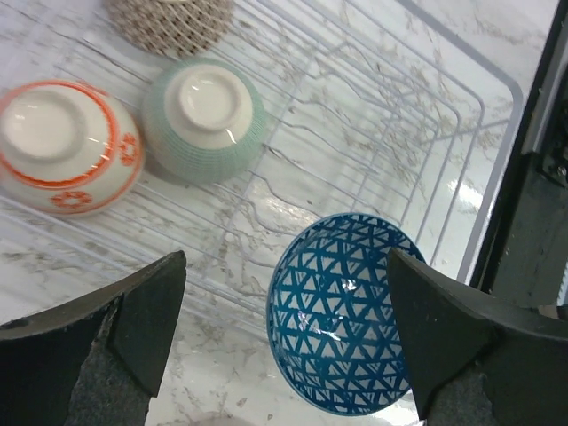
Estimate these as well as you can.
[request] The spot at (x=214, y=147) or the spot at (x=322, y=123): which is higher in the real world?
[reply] It's the spot at (x=214, y=147).
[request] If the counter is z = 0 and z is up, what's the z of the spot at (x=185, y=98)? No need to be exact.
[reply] It's 83mm up.
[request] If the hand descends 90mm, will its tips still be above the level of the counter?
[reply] Yep.
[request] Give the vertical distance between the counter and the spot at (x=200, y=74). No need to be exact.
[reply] It's 77mm up.
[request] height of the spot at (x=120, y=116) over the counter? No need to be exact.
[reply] Its height is 53mm.
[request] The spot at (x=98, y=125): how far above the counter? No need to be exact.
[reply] Its height is 67mm.
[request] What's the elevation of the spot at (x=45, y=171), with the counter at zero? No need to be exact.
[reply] It's 70mm up.
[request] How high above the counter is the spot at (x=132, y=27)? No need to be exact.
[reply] It's 46mm up.
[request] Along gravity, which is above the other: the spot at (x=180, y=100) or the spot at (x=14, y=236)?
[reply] It's the spot at (x=180, y=100).
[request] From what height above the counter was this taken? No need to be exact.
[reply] The camera is at 348mm.
